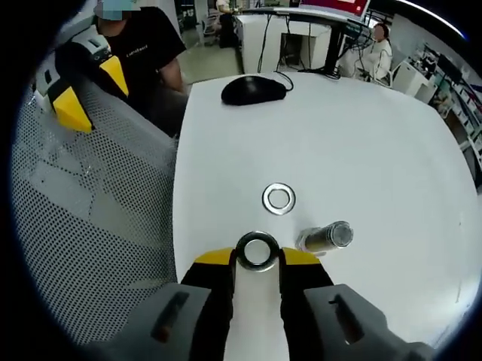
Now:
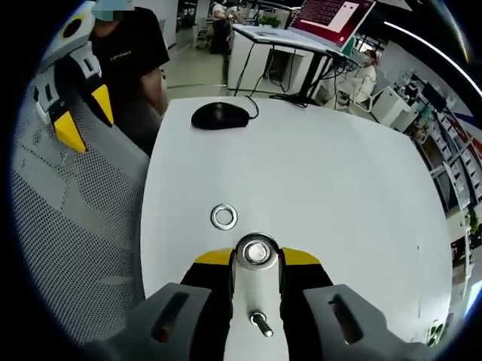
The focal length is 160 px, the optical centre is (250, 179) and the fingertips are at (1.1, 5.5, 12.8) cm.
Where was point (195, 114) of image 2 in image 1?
[225, 90]
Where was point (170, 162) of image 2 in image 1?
[203, 142]
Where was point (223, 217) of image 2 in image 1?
[277, 199]
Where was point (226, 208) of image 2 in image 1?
[280, 188]
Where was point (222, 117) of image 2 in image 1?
[256, 90]
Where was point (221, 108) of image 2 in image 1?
[252, 81]
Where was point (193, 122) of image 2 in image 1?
[223, 98]
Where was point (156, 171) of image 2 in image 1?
[186, 154]
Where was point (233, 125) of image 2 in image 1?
[268, 98]
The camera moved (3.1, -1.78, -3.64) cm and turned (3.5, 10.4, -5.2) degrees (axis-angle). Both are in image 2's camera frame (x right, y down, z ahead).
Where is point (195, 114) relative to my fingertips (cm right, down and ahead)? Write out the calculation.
Match in image 1: (225, 90)
Lens distortion: too large to triangulate
Depth by eye ≈ 27.3 cm
Right of the camera ≈ -10.4 cm
Down from the camera ≈ -12.3 cm
From the fingertips = (right, down, depth) - fingertips = (-10.4, -12.3, 27.3) - (1.1, 5.5, 12.8) = (-11.5, -17.8, 14.5) cm
Would the fingertips close on that exact spot? no
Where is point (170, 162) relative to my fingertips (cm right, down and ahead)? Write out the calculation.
Match in image 1: (203, 142)
Lens distortion: small
Without the rotation = (203, 142) rotated by (-3.5, -10.4, 5.2) degrees = (174, 144)
Shift in y = 144 - 162 = -18 px
Pixels from centre = 144 - 179 = -35 px
Depth = (focal length * move down - pixels from centre * move ahead) / shift = (160 * (-1.78) - (-35) * (-3.64)) / (-18) = (-284.8 - 127.4) / (-18) = -412.2 / (-18) = 22.9 cm
Right of the camera ≈ -12.6 cm
Down from the camera ≈ -2.7 cm
From the fingertips = (right, down, depth) - fingertips = (-12.6, -2.7, 22.9) - (1.1, 5.5, 12.8) = (-13.7, -8.2, 10.1) cm
Would the fingertips close on that exact spot? no
